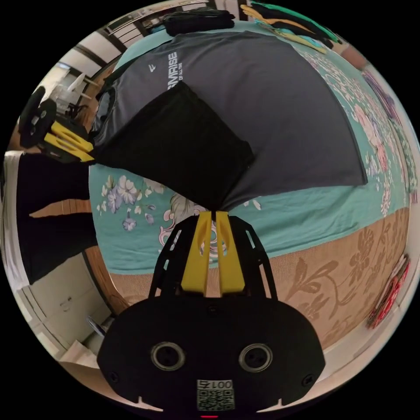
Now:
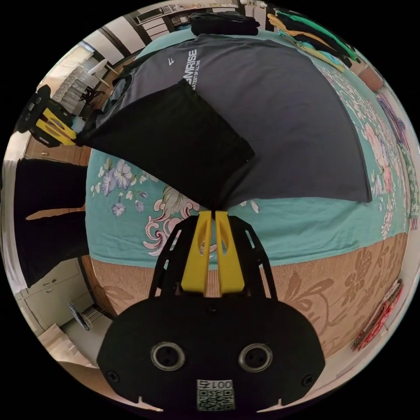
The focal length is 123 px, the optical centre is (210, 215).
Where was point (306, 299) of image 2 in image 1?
[314, 282]
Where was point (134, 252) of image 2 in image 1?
[152, 261]
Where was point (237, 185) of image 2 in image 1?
[238, 187]
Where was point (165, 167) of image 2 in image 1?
[167, 179]
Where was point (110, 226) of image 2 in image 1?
[124, 241]
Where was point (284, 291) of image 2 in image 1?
[292, 277]
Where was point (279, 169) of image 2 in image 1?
[275, 166]
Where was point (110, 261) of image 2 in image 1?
[129, 272]
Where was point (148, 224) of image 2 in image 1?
[161, 234]
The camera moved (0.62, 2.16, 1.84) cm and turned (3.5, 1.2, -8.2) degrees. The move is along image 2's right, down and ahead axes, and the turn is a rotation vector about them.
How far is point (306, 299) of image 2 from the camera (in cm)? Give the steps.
In image 1: (314, 282)
Lens distortion: too large to triangulate
Depth ≈ 21.9 cm
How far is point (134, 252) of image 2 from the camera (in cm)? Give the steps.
In image 1: (152, 261)
Lens distortion: too large to triangulate
Depth ≈ 23.4 cm
